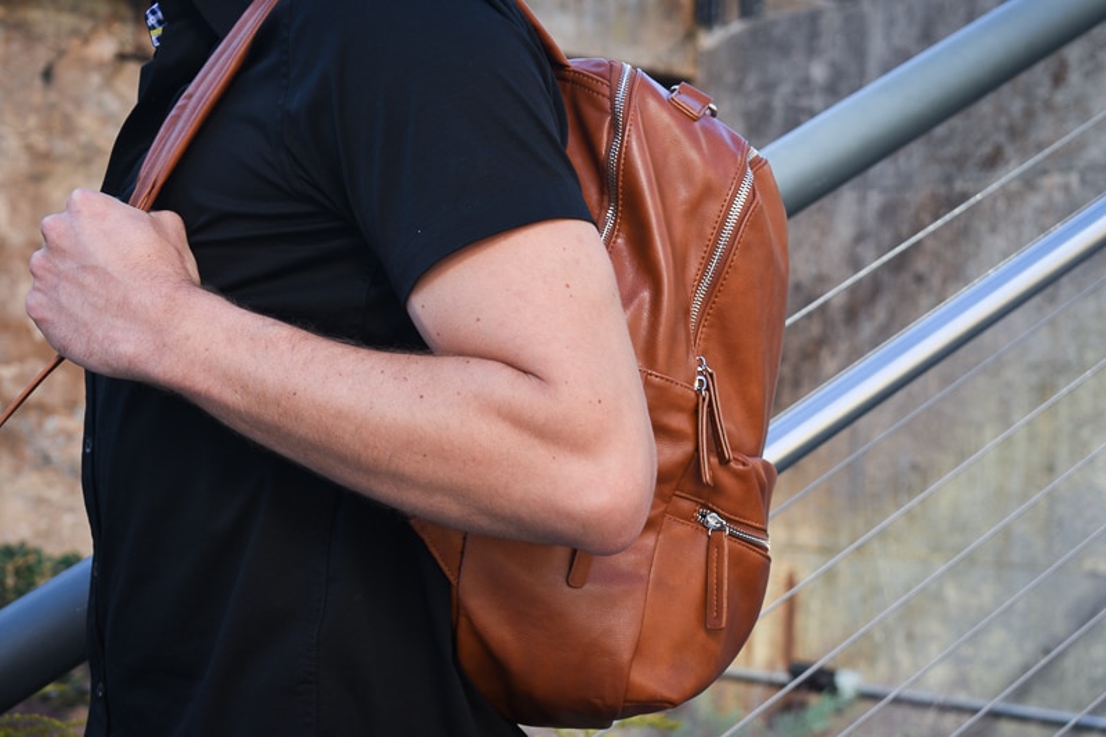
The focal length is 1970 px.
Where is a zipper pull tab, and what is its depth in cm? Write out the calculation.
Pixel: (709, 421)
Edge pixels: (701, 356), (712, 484)
Size in the image = √((712 - 701)² + (484 - 356)²) = 128 px
Physical size ≈ 7.6 cm
Distance from the camera = focal length × physical size / size in the image = 1970 × 7.6 / 128 = 117.0 cm
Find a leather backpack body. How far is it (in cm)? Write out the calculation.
Pixel: (700, 422)
Edge pixels: (595, 726), (705, 96)
Size in the image = √((705 - 595)² + (726 - 96)²) = 640 px
Physical size ≈ 37.7 cm
Distance from the camera = focal length × physical size / size in the image = 1970 × 37.7 / 640 = 116.0 cm
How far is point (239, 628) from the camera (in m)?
1.114
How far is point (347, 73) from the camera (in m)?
1.045
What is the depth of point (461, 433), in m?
1.037
